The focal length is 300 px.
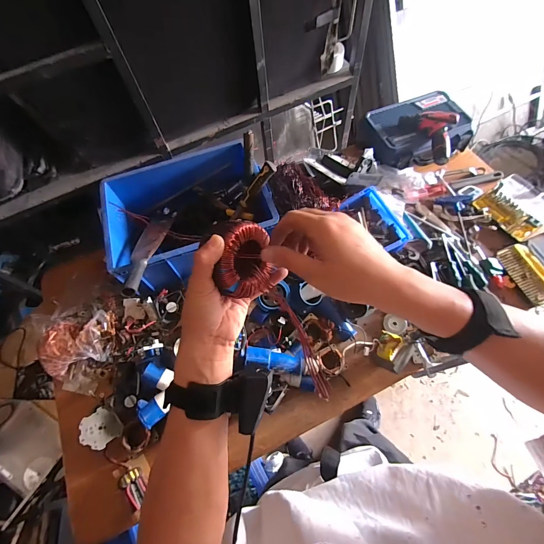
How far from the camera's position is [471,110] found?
6.765 feet

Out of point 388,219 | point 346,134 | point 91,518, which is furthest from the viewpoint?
point 346,134

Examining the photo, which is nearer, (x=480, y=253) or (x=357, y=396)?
(x=357, y=396)

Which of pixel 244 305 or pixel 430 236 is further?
pixel 430 236

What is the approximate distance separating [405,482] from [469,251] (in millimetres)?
801

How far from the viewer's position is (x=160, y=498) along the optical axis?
0.953ft

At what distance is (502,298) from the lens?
0.919 metres

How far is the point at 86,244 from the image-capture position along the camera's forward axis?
1.381 meters

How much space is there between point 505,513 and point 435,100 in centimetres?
128.2

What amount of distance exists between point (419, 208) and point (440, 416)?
1.027 m

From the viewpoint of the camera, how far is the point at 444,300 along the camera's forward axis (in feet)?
0.829

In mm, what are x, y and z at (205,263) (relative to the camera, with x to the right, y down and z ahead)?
(-63, -8, 285)

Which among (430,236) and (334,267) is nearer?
(334,267)

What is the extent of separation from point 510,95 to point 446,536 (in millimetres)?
2774

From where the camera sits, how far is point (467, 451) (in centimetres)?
134.4

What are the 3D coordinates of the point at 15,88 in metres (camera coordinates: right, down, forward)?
(-0.695, -0.498, 0.814)

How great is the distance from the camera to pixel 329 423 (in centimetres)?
137.0

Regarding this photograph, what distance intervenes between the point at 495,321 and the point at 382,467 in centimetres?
30.7

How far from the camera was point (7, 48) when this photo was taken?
768 mm

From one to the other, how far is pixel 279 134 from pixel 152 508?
1453 millimetres

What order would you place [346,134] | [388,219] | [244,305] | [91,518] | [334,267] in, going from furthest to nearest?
[346,134] → [388,219] → [91,518] → [244,305] → [334,267]

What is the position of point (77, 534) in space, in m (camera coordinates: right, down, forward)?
(-0.455, 0.615, 0.704)

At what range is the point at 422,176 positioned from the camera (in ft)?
3.457
